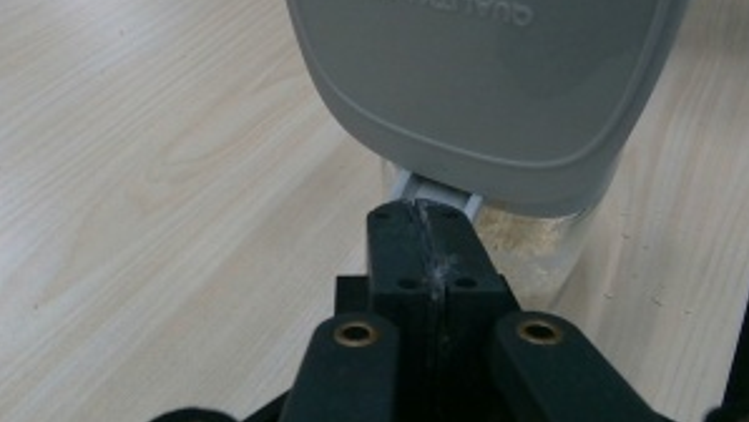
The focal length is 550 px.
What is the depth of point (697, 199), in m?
0.246
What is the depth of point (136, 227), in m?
0.254
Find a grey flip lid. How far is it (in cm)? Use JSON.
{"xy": [486, 16], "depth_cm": 9.8}
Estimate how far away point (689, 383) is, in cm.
19.1
